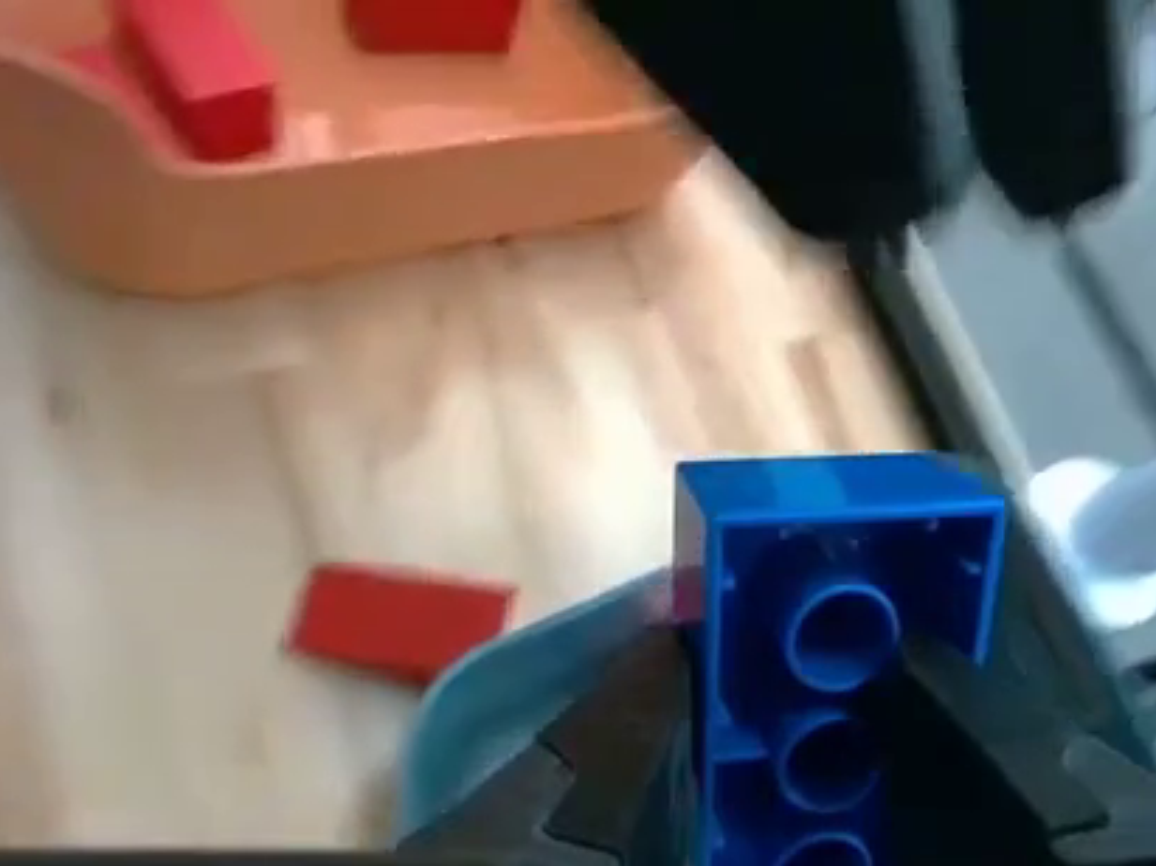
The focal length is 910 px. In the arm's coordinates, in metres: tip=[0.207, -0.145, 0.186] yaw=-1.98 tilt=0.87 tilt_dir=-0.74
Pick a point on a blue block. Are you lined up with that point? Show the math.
Blue block: at (836, 701)
Going straight down, the gripper lands at: (763, 668)
Gap right in the picture ~ 0.003 m
Gap up in the picture ~ -0.006 m
Picture right, in the arm's axes = (cos(yaw), sin(yaw)) = (cos(-1.98), sin(-1.98)) = (-0.398, -0.917)
Picture up, in the arm's axes = (-sin(yaw), cos(yaw)) = (0.917, -0.398)
Move = gap right * picture right + gap up * picture up = 0.003 * (-0.398, -0.917) + (-0.006) * (0.917, -0.398) = (-0.007, 0.000) m
Goal = tip + move = (0.207, -0.145) + (-0.007, 0.000) = (0.200, -0.145) m
Distance to move = sqrt((-0.007)**2 + 0.000**2) = 0.007 m
Lined up (within 0.02 m)? 0.007 < 0.02, so yes
